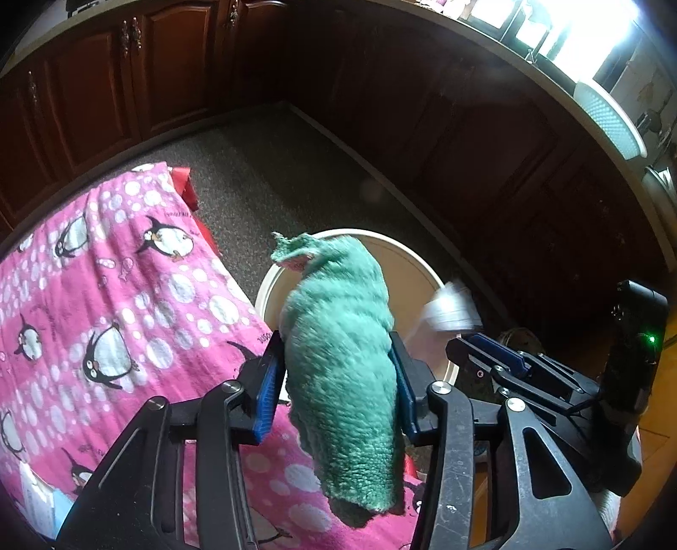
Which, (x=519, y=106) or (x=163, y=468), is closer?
(x=163, y=468)

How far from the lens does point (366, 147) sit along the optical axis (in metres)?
1.062

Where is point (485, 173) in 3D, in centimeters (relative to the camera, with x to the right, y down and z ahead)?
(51.2, -35.1, 72.6)

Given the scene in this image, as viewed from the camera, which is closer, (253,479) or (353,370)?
(353,370)

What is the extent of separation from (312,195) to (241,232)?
331 mm

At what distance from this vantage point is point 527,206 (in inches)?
26.29

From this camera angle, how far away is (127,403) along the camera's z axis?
12.2 centimetres

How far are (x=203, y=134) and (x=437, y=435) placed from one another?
55.01 inches

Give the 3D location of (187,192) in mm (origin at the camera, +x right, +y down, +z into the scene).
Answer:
(-206, -118, 311)

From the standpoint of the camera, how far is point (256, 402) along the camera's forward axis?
7.1cm

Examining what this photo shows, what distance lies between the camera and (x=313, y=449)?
7.3cm

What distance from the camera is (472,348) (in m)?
0.166

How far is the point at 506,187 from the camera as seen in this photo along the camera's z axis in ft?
2.278

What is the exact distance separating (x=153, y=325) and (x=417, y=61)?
1016 millimetres

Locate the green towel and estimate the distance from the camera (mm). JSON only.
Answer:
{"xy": [342, 360], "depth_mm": 79}

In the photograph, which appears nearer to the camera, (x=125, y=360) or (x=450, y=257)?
(x=125, y=360)

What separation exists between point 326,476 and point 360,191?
1.104 meters

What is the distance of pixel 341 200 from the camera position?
102.3 centimetres
